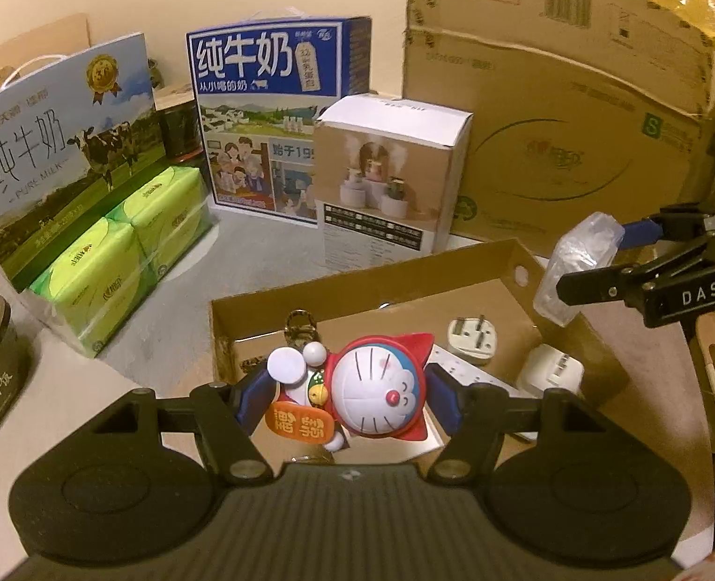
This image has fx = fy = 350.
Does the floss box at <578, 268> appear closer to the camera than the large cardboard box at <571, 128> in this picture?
yes
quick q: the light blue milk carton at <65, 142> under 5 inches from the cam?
no
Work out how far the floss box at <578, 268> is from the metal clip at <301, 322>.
9.5 inches
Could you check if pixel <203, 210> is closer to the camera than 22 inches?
yes
